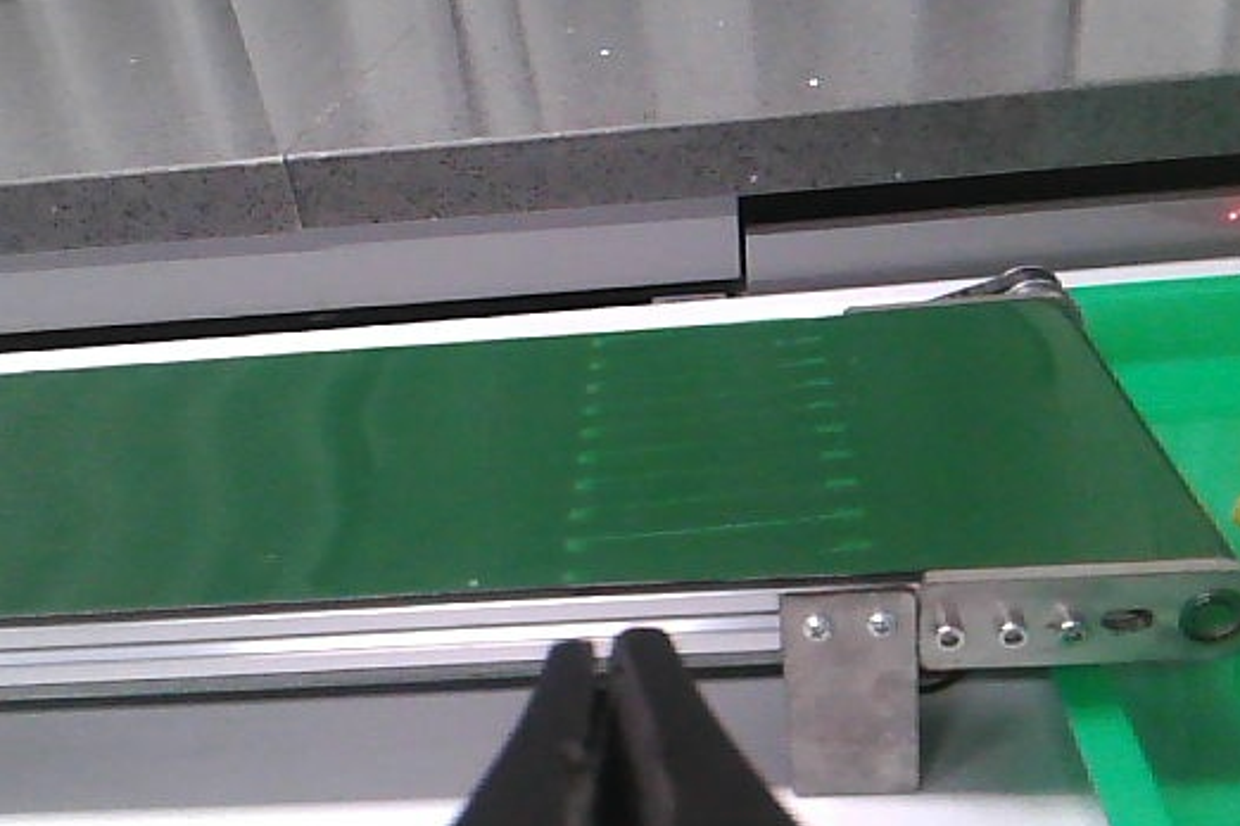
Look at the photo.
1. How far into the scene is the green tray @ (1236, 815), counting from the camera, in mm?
Around 298 mm.
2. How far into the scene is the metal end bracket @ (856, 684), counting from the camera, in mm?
Around 302 mm.
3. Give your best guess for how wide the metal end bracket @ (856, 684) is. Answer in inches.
About 1.3 in.
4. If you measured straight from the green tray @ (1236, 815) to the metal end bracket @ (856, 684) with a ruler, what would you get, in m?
0.100 m or so.
